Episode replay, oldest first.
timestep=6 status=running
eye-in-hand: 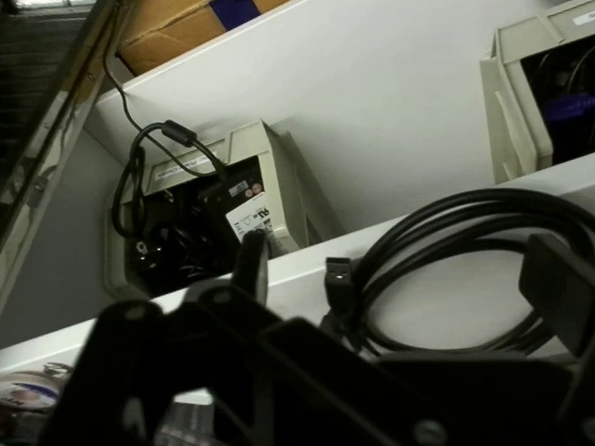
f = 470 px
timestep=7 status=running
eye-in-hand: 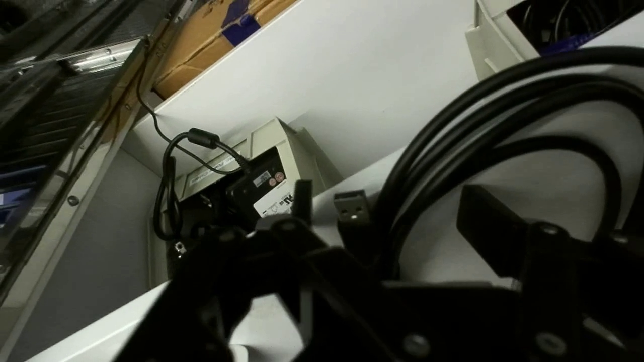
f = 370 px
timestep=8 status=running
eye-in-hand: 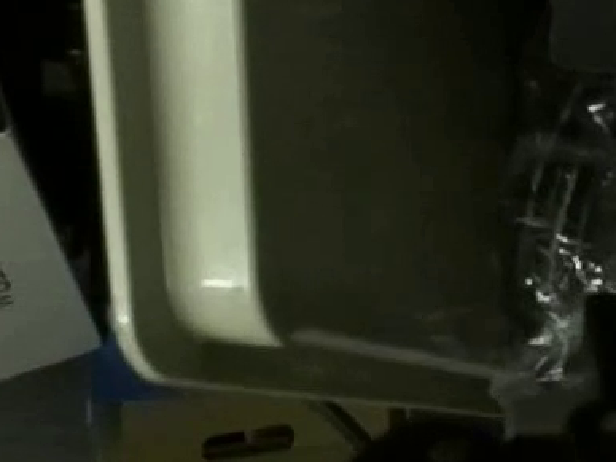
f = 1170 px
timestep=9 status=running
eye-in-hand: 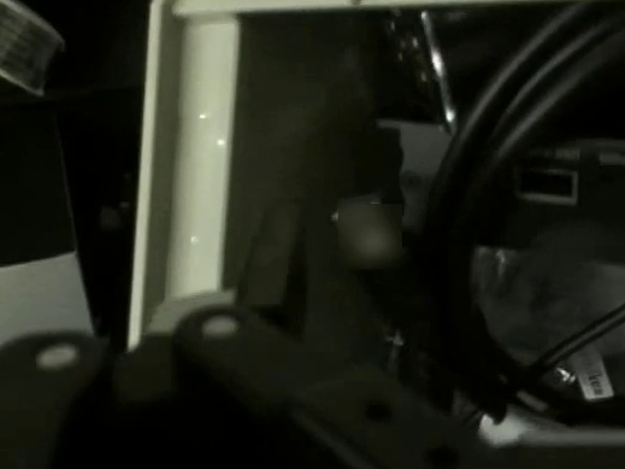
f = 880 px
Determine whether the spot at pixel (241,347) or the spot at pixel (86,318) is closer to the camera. the spot at pixel (241,347)
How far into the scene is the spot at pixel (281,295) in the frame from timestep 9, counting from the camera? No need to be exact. 13 centimeters
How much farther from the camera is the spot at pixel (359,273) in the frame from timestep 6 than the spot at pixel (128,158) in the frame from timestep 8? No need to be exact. 8 centimeters
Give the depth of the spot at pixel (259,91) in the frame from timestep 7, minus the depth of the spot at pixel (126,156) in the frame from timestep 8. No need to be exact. 33 centimeters
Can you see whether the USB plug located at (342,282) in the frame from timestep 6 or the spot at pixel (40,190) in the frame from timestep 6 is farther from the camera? the spot at pixel (40,190) in the frame from timestep 6
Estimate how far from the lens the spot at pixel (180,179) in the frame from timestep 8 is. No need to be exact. 17 centimeters
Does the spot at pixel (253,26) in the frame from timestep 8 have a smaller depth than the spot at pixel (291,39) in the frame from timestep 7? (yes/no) yes
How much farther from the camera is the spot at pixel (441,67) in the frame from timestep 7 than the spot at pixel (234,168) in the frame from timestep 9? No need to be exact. 29 centimeters
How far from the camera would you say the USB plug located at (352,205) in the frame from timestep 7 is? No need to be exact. 15 centimeters
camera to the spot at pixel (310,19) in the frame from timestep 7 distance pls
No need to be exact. 44 centimeters
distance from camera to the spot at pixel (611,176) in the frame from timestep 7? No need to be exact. 16 centimeters
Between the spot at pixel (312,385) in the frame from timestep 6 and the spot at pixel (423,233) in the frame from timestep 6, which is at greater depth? the spot at pixel (423,233) in the frame from timestep 6
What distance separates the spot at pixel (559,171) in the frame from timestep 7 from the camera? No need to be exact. 17 centimeters
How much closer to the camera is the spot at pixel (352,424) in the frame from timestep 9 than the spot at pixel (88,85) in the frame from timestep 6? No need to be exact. 48 centimeters
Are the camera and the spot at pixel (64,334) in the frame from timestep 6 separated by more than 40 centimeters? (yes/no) no
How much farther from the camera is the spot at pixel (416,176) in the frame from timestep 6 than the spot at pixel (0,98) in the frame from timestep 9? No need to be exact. 31 centimeters
